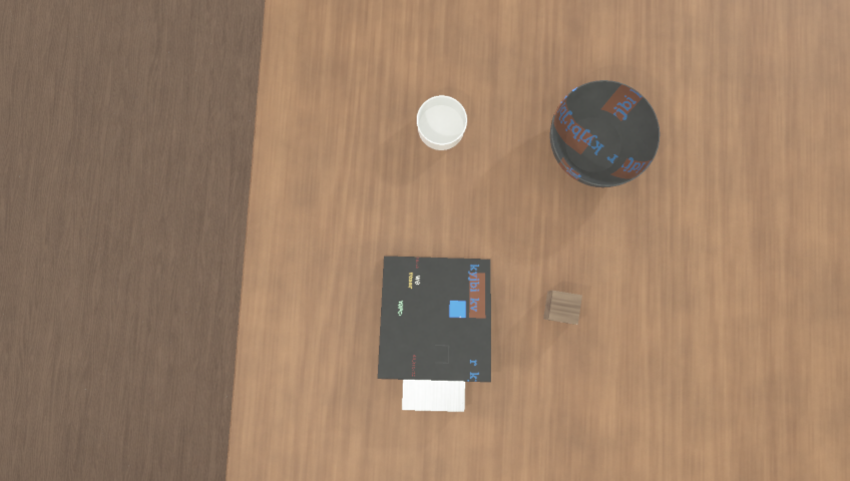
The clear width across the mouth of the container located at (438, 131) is 5.0 centimetres.
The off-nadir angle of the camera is 6 degrees.
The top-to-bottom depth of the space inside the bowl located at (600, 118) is 4.8 centimetres.
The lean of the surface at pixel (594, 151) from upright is 90 degrees.
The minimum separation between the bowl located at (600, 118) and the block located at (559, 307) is 11.0 centimetres.
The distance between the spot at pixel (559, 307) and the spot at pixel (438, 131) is 22.5 centimetres.
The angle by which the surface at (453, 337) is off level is 13 degrees.
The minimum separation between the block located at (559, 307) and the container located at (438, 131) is 18.2 centimetres.
